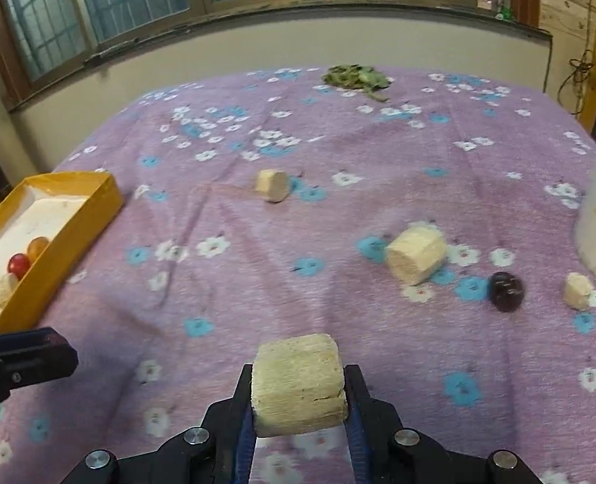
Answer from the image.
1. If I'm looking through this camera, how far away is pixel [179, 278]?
About 9.5 in from the camera.
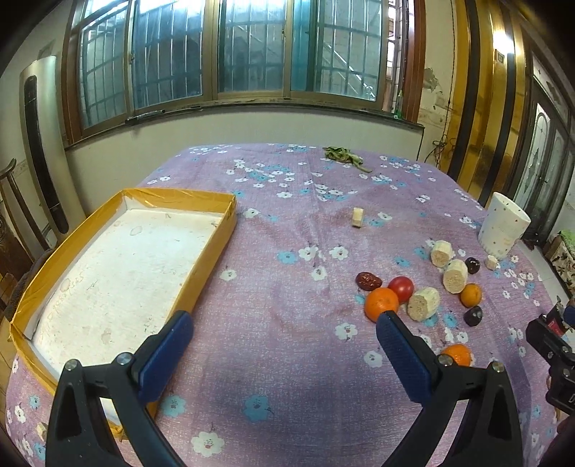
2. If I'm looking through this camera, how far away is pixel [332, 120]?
About 44.5 in from the camera.
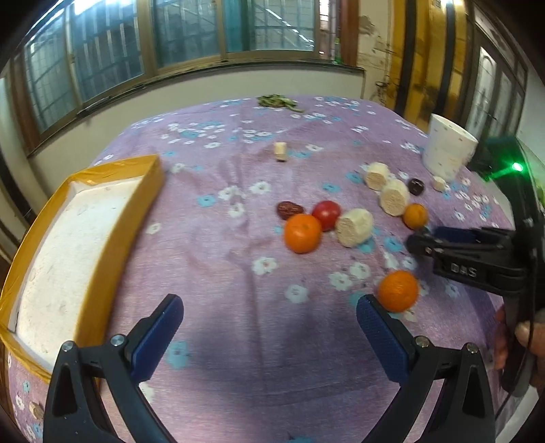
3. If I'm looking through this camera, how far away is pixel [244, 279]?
About 6.8 in from the camera.
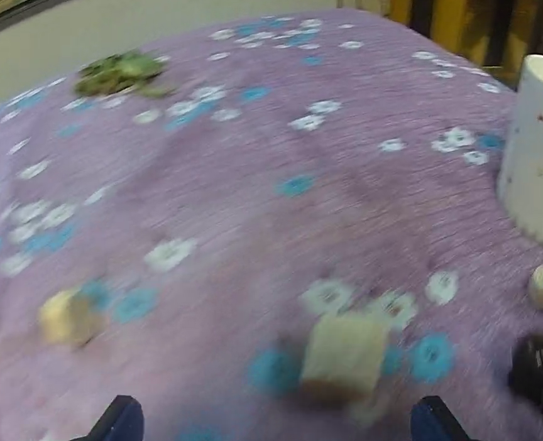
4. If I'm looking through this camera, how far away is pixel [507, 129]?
About 12.0 in from the camera.
